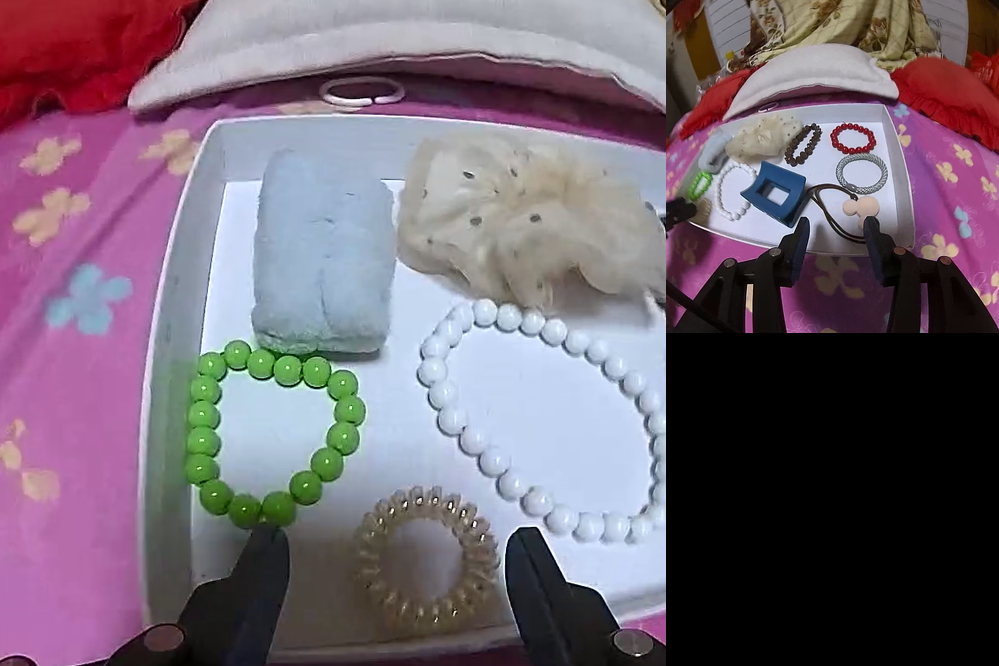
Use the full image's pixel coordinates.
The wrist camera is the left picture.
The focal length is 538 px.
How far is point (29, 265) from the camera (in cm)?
18.5
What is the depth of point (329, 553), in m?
0.144
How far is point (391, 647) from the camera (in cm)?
12.6
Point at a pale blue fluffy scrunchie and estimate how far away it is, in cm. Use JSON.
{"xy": [321, 278], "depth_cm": 15.0}
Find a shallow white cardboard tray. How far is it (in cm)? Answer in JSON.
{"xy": [168, 399], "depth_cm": 14.0}
